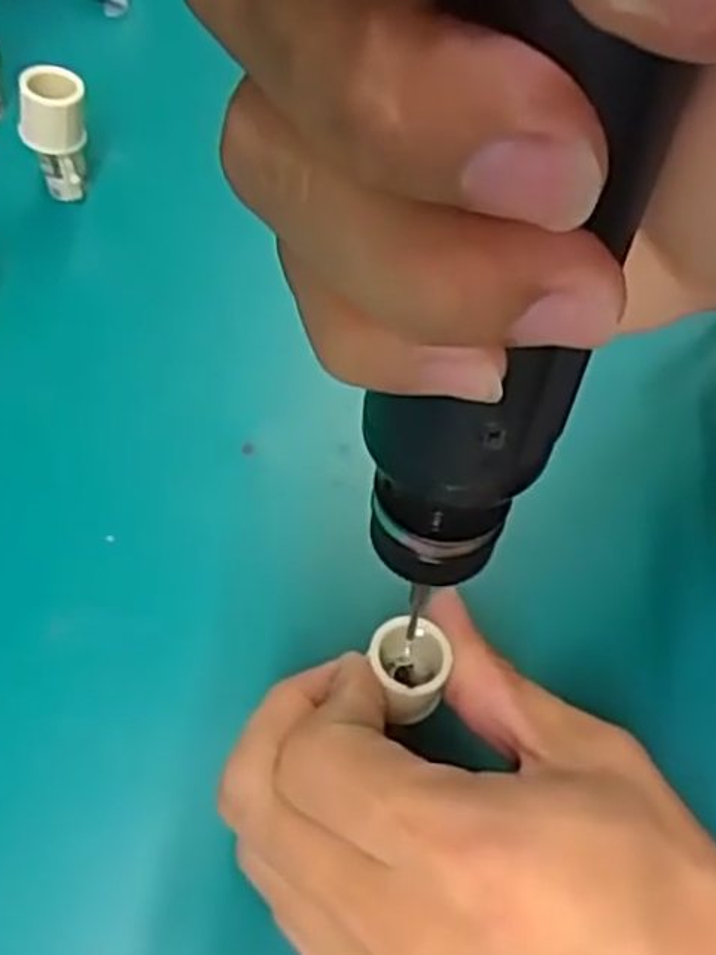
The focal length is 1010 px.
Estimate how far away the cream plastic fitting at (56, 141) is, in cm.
32.5
